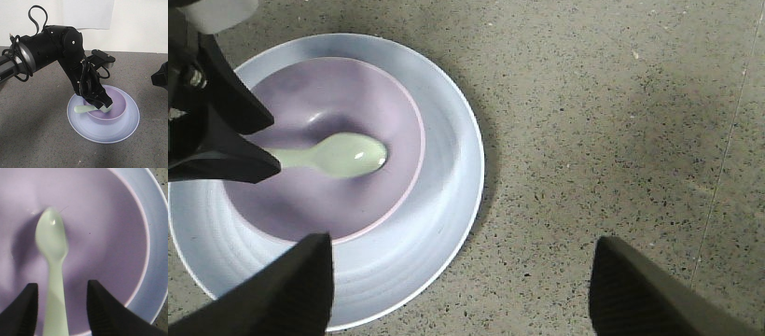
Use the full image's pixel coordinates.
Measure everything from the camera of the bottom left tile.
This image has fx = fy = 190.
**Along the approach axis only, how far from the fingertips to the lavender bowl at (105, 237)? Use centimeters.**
6.7cm.

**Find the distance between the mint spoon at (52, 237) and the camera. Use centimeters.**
I'd say 17.0cm.

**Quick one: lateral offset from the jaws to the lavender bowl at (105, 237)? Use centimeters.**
4.1cm to the right, more or less.

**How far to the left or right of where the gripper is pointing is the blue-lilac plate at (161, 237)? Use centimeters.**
9.8cm to the right.

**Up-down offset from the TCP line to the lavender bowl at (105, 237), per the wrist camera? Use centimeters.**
Go 1.2cm up.

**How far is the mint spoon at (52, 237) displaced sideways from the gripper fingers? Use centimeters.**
Close to 0.8cm to the left.

